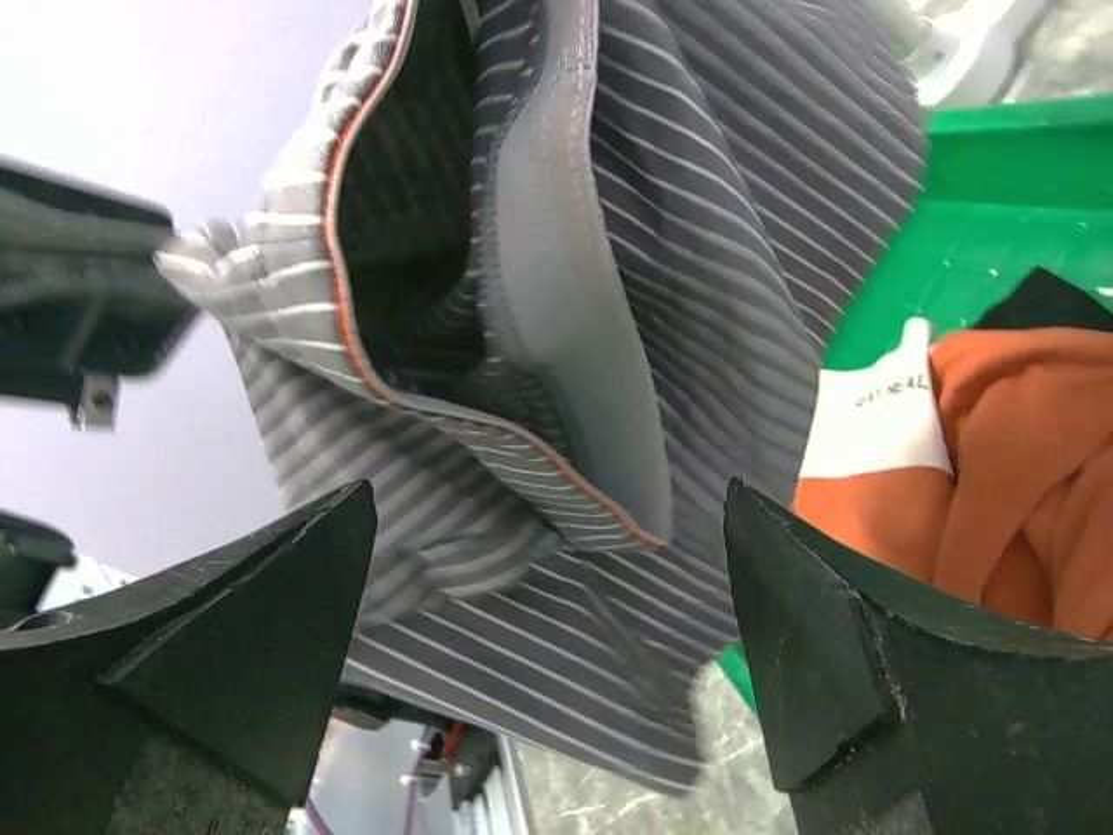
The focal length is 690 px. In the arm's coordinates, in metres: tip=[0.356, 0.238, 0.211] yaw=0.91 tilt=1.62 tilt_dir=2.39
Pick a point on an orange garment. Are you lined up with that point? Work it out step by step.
Orange garment: pixel (971, 482)
Where the gripper would land if it went straight down: (629, 531)
Error right in the picture ~ 0.022 m
Error up in the picture ~ 0.058 m
Picture right, in the arm's axes = (cos(yaw), sin(yaw)) = (cos(0.91), sin(0.91)) = (0.614, 0.790)
Picture up, in the arm's axes = (-sin(yaw), cos(yaw)) = (-0.790, 0.614)
Move = error right * picture right + error up * picture up = 0.022 * (0.614, 0.790) + 0.058 * (-0.790, 0.614) = (-0.032, 0.053) m
Goal = tip + move = (0.356, 0.238) + (-0.032, 0.053) = (0.324, 0.291) m
Distance to move = sqrt((-0.032)**2 + 0.053**2) = 0.062 m
Lined up (within 0.02 m)? 0.062 >= 0.02, so no
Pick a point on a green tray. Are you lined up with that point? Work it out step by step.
Green tray: pixel (1014, 200)
Where the gripper would land if it went straight down: (629, 531)
Error right in the picture ~ 0.085 m
Error up in the picture ~ 0.191 m
Picture right, in the arm's axes = (cos(yaw), sin(yaw)) = (cos(0.91), sin(0.91)) = (0.614, 0.790)
Picture up, in the arm's axes = (-sin(yaw), cos(yaw)) = (-0.790, 0.614)
Move = error right * picture right + error up * picture up = 0.085 * (0.614, 0.790) + 0.191 * (-0.790, 0.614) = (-0.099, 0.184) m
Goal = tip + move = (0.356, 0.238) + (-0.099, 0.184) = (0.257, 0.422) m
Distance to move = sqrt((-0.099)**2 + 0.184**2) = 0.209 m
Lined up (within 0.02 m)? 0.209 >= 0.02, so no
